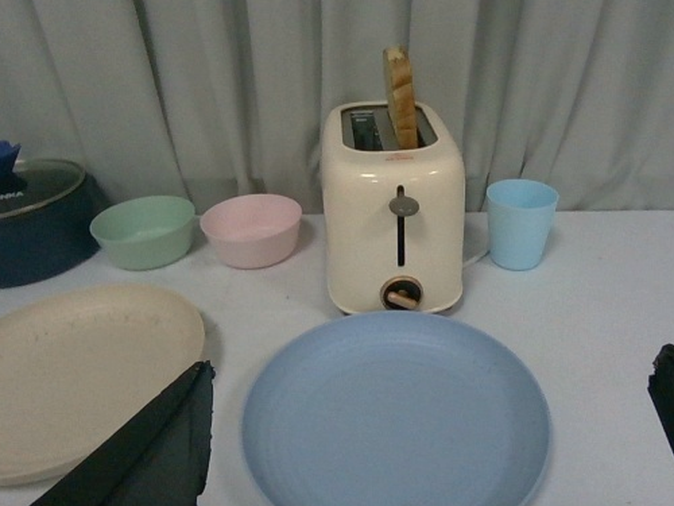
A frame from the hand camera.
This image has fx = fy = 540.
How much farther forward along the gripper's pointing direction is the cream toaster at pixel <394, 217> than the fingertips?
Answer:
The remaining forward travel before the fingers are even with the cream toaster at pixel <394, 217> is 33.9 cm.
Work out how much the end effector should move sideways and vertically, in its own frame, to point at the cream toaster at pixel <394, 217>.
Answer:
The alignment correction needed for the cream toaster at pixel <394, 217> in the end effector's frame is 1.4 cm to the right and 14.4 cm down.
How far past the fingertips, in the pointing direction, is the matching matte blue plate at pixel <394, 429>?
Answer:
Along the tool axis, the matching matte blue plate at pixel <394, 429> sits beyond the tool tip by 20.7 cm.
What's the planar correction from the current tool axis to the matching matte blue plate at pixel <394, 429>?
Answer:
The alignment correction needed for the matching matte blue plate at pixel <394, 429> in the end effector's frame is 1.2 cm to the right and 25.7 cm down.
